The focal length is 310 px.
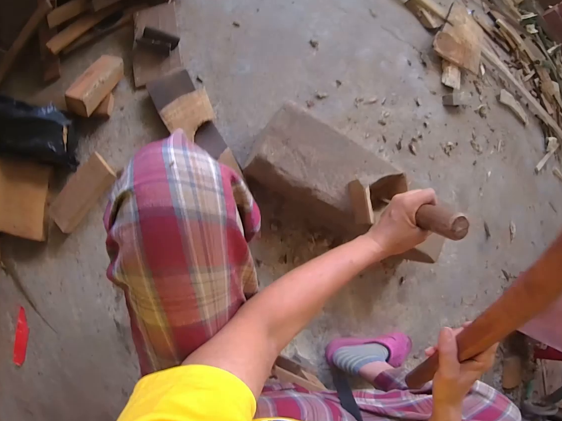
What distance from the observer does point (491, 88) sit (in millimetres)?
939

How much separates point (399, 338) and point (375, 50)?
2.688ft

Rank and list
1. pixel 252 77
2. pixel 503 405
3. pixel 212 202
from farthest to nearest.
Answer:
1. pixel 252 77
2. pixel 503 405
3. pixel 212 202

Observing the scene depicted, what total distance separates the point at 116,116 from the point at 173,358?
56.4 cm

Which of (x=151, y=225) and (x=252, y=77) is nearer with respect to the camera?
(x=151, y=225)

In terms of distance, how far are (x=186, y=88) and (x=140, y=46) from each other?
174 millimetres

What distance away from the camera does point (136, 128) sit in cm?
61.9

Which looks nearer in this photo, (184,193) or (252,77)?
(184,193)

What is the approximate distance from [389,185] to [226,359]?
1.425ft

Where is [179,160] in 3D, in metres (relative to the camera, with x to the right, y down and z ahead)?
(-0.074, -0.034, 0.209)

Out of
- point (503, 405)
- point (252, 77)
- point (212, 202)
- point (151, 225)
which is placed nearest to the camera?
point (151, 225)

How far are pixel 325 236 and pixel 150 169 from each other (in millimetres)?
551

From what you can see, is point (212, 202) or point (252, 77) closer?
point (212, 202)

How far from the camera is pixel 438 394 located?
285 millimetres

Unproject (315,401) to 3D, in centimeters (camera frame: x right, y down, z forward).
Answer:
(3.1, 24.9, 34.3)

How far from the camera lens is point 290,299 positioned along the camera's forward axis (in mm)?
333

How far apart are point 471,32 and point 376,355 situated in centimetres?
117.3

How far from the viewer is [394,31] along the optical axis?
81.3cm

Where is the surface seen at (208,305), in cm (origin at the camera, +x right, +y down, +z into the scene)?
(-6.3, 7.7, 24.2)

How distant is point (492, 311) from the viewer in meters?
0.230

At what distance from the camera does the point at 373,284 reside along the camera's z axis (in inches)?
29.30

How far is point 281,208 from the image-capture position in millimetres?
699

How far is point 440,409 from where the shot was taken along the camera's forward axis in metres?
0.287
